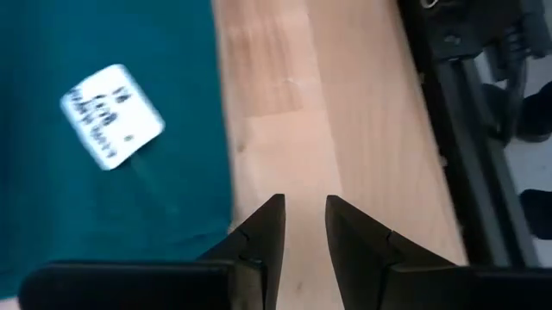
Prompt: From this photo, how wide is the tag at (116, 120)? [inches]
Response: Maybe 1.6 in.

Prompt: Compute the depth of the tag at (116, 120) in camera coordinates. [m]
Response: Maybe 0.144 m.

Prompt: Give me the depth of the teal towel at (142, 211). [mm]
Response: It's roughly 134 mm from the lens.

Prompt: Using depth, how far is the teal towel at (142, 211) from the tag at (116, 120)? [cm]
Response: Around 5.0 cm.

